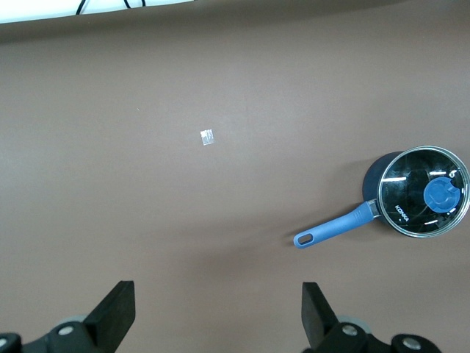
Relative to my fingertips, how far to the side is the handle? Right: 24.3cm
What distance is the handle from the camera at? 52.5cm
